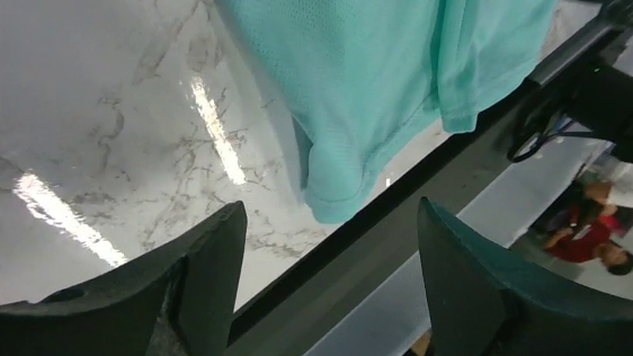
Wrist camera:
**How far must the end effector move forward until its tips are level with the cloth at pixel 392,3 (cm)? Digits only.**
7.7

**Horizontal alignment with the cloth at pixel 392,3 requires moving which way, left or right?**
right

